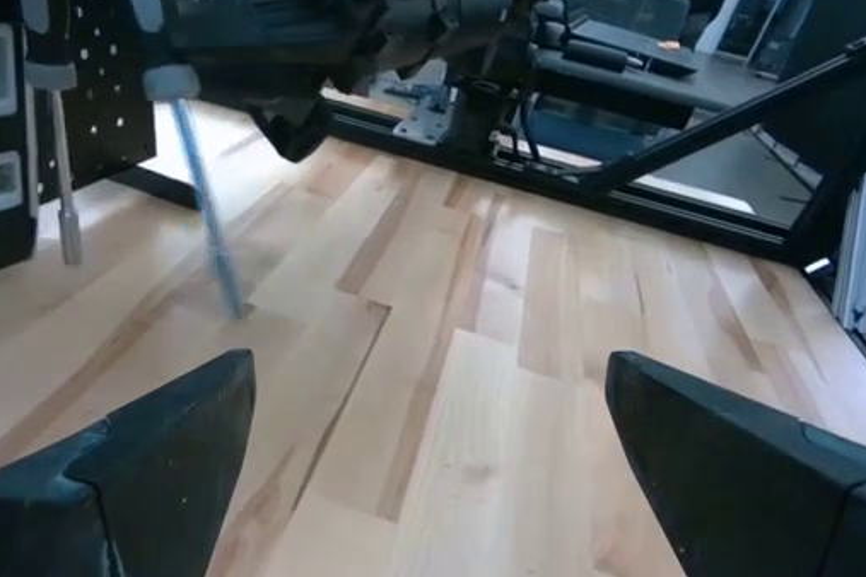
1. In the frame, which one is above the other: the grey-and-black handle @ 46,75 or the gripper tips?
The grey-and-black handle @ 46,75 appears above the gripper tips in the frame.
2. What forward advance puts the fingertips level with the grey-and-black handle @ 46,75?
Close to 18.1 centimetres.
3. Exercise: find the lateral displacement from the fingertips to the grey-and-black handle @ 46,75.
Should be 17.2 centimetres to the left.
